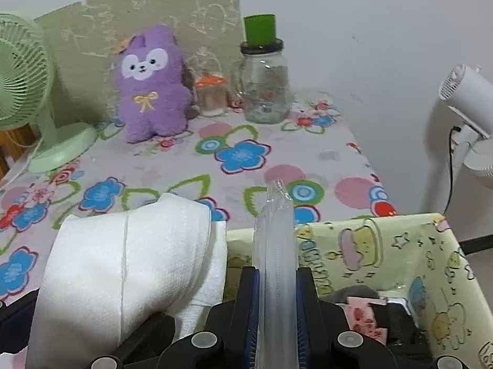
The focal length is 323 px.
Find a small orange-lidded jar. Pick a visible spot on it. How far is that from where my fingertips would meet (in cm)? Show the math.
Where the fingertips would meet: pixel (276, 285), depth ≈ 12.9 cm
Small orange-lidded jar: pixel (209, 95), depth ≈ 58.0 cm
Forward = object depth − fingertip depth = 58.0 − 12.9 = 45.1 cm
Right of the fingertips ≈ -12.2 cm
Down from the fingertips ≈ -22.8 cm
Distance = √(forward² + right² + down²) = √(45.1² + (-12.2)² + (-22.8)²) = 52.0 cm
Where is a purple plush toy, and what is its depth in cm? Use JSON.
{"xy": [151, 83], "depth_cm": 51.7}
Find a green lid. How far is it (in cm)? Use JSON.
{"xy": [261, 29], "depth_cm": 46.7}
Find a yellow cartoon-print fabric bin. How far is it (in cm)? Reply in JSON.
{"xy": [459, 283], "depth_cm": 17.9}
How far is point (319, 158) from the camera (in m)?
0.47
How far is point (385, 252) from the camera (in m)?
0.23
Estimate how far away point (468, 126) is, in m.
0.59
